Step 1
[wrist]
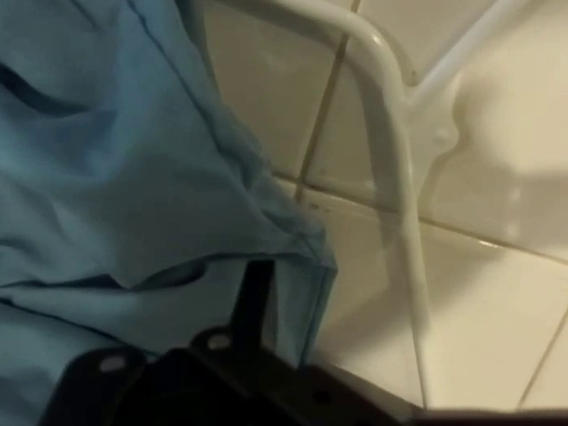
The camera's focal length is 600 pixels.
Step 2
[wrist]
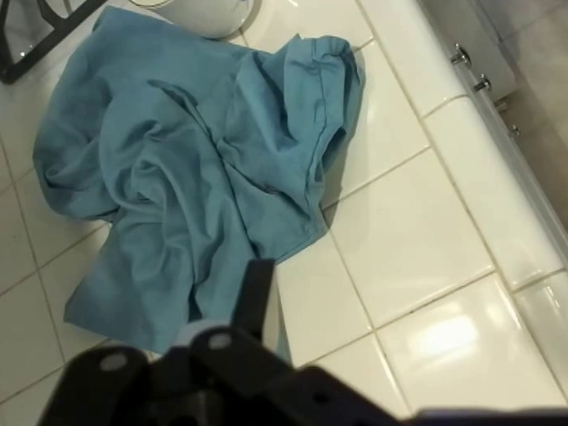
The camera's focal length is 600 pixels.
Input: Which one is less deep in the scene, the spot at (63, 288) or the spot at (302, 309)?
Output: The spot at (302, 309).
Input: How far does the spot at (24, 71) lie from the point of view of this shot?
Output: 29.3 in.
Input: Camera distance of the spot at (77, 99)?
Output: 24.9 in.
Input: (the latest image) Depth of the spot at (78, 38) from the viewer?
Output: 27.7 in.
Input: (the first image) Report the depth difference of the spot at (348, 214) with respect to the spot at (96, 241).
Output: 2.3 in.
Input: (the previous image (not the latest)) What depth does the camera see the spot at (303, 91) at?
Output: 7.7 in.
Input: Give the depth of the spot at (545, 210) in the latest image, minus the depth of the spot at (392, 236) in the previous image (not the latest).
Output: 11.0 in.
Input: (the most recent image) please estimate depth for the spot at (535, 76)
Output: 52.8 in.
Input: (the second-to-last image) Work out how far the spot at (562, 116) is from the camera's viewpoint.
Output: 7.7 in.
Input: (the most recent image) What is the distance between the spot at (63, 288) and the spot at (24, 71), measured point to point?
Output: 10.9 in.
